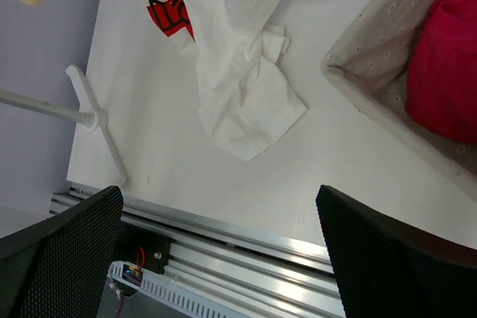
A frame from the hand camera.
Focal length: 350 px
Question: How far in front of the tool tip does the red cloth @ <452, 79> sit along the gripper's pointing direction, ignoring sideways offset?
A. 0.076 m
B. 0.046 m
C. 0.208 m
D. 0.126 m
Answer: C

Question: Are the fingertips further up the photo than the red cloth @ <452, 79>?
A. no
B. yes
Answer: A

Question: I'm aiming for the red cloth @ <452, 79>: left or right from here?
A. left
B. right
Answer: B

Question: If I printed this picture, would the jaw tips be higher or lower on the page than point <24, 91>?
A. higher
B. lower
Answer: B

